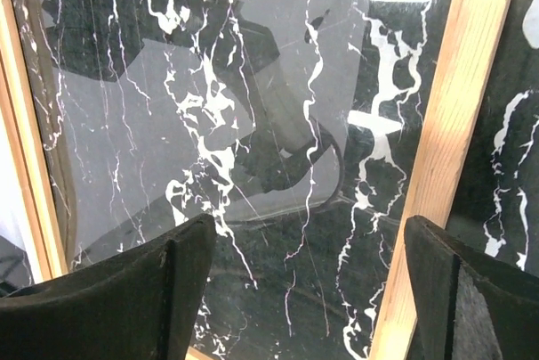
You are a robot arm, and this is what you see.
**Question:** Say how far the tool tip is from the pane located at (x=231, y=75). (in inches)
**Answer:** 4.0

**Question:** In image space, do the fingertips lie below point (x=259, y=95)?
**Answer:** yes

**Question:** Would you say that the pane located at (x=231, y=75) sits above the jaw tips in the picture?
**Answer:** yes

